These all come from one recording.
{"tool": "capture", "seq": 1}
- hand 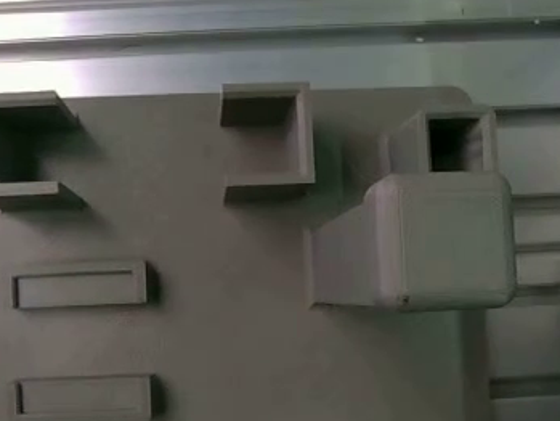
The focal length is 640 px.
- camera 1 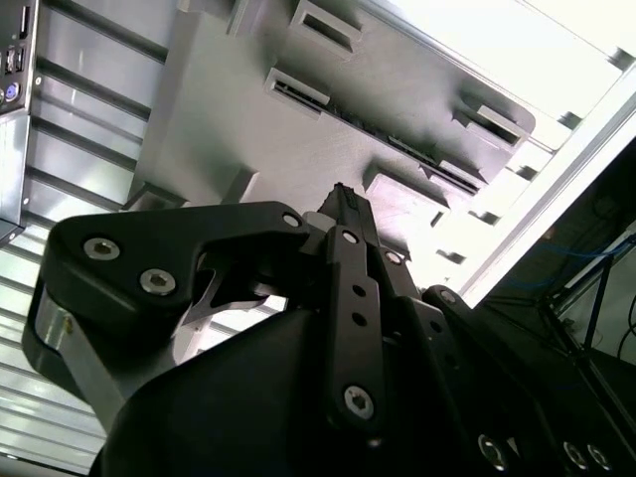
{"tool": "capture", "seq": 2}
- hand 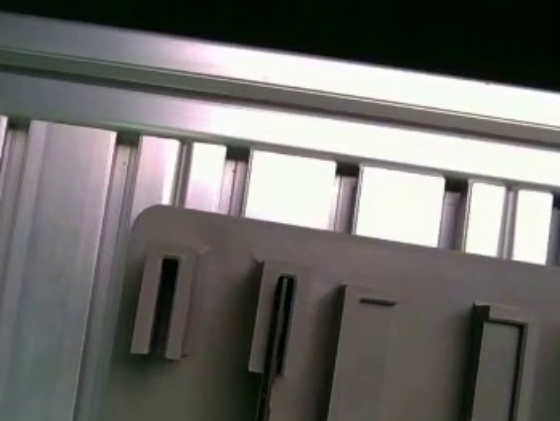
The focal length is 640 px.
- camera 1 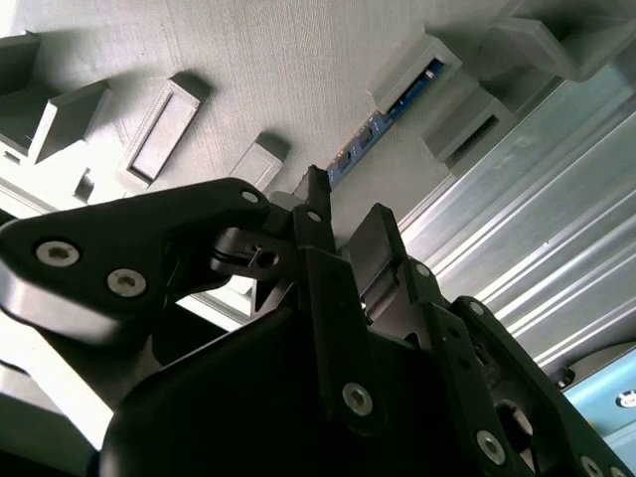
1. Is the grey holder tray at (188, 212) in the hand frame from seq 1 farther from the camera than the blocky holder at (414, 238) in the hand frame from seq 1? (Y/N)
Y
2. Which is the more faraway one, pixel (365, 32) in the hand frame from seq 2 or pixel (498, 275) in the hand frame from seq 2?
Pixel (365, 32) in the hand frame from seq 2 sits farther back.
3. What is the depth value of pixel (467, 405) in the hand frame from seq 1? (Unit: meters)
The depth is 0.275 metres.
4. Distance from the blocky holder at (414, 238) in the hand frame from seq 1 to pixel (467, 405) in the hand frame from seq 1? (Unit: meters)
About 0.168 metres.
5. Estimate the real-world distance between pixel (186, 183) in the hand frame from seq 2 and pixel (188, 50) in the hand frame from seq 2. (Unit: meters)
They're about 0.048 metres apart.
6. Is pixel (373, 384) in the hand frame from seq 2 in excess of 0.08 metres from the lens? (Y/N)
Y
